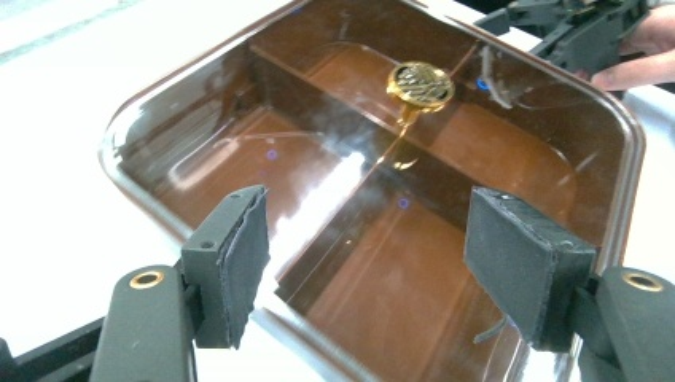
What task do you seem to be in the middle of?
I seem to be reaching with my open gripper toward a brown divided container, perhaps to grasp or move it or its lid.
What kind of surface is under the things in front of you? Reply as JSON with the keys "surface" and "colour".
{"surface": "flat, plain surface", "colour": "white"}
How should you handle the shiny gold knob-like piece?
Close the gripper gently and squarely around it, since its smooth metallic-looking finish could slip or scratch.
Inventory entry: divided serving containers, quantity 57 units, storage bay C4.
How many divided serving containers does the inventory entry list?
57 units
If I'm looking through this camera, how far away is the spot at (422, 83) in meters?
0.176 m
